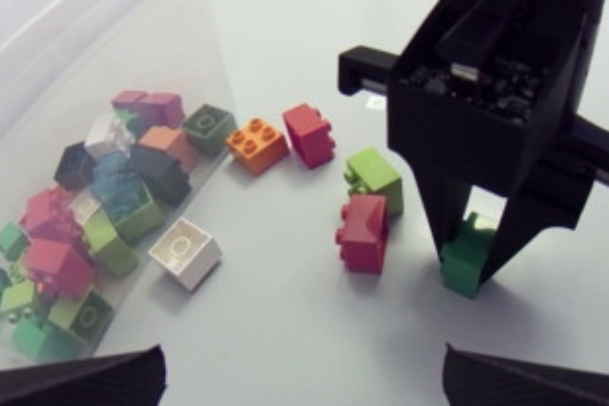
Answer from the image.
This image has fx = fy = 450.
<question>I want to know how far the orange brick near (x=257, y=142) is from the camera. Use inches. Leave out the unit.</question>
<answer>11.9</answer>
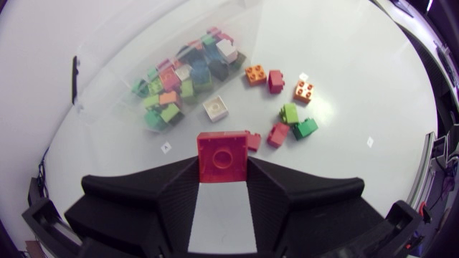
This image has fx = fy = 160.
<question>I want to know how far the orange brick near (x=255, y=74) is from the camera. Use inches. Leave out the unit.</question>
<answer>11.0</answer>
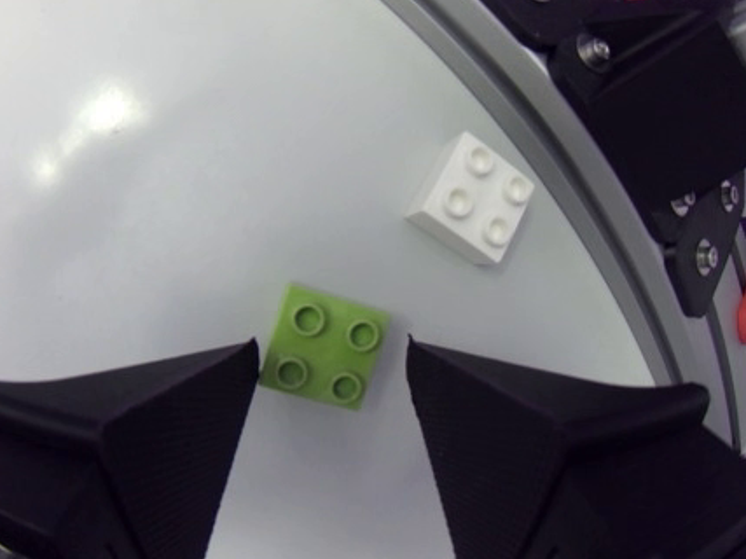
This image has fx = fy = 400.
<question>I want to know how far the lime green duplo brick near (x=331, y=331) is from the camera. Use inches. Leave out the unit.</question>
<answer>4.6</answer>
